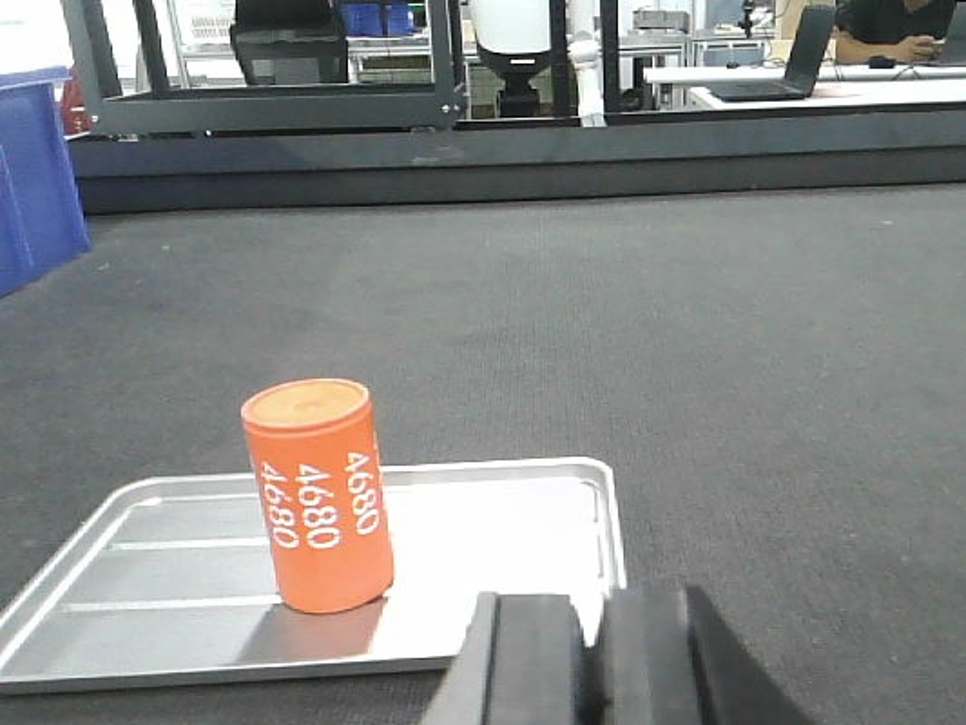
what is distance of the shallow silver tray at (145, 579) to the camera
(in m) Somewhere near 0.372 m.
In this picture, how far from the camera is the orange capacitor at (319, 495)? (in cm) 32.5 cm.
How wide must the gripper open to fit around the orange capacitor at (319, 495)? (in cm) About 4.3 cm across.
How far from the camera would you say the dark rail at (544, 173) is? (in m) That's 1.018 m.
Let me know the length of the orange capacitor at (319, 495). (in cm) Estimated 9.0 cm.
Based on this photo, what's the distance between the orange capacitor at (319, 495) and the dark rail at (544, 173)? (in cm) About 75.5 cm, straight-line.
